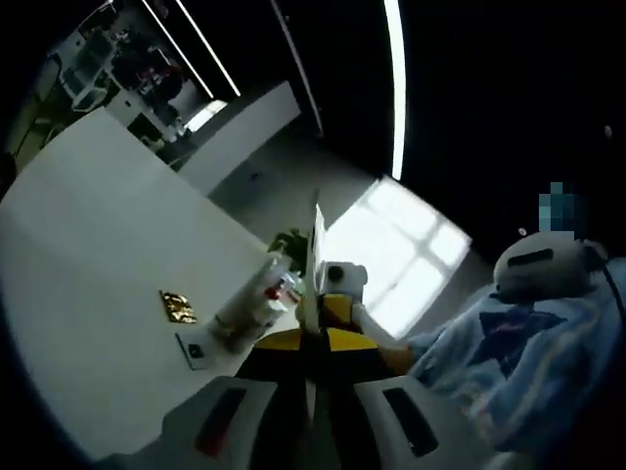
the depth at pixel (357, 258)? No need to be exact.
9 feet
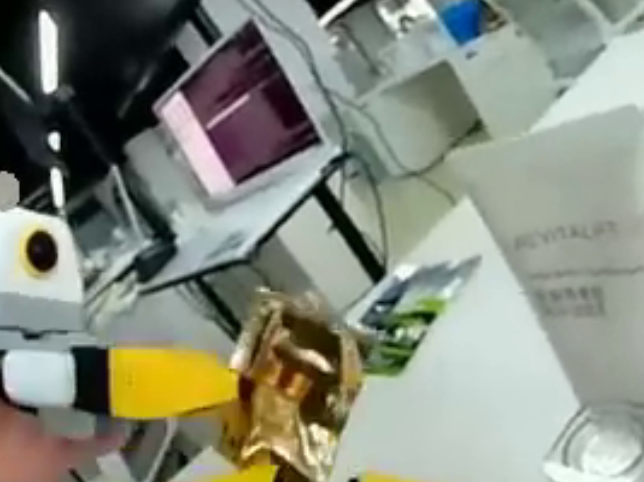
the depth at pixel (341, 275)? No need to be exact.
7 feet
